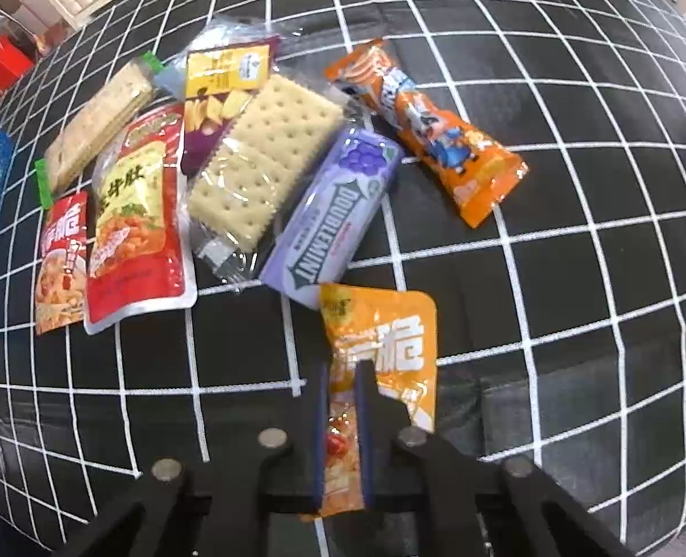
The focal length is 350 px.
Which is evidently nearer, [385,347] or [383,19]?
[385,347]

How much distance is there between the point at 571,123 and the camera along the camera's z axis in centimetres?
14.9

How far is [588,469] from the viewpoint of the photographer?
11.4 cm

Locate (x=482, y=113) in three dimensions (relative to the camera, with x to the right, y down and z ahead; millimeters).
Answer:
(72, -86, 156)

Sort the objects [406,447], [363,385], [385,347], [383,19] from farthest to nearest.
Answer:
[383,19]
[385,347]
[363,385]
[406,447]

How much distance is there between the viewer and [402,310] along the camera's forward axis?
5.01 inches

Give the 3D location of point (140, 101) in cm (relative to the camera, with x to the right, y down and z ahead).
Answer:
(-13.4, -11.8, 18.0)

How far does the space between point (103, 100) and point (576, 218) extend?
0.308 meters

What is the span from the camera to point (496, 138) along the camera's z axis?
152mm

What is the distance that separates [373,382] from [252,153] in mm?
110

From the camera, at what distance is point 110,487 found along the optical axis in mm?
141

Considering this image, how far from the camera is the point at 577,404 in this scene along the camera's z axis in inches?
4.81

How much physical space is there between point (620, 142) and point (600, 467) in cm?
17.5

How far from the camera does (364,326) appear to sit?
125 millimetres

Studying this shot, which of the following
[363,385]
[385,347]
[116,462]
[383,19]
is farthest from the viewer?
[383,19]

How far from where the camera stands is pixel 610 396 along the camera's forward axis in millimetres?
120

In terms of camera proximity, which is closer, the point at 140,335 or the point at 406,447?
the point at 406,447

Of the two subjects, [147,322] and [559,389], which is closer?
[559,389]

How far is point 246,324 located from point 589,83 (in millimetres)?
245

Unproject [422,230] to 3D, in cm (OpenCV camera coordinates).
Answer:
(3.5, -2.1, 14.8)

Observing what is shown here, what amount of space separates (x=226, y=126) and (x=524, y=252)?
0.154 metres

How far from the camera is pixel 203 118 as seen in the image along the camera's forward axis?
6.08 inches

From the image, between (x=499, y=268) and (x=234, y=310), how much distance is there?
119 millimetres
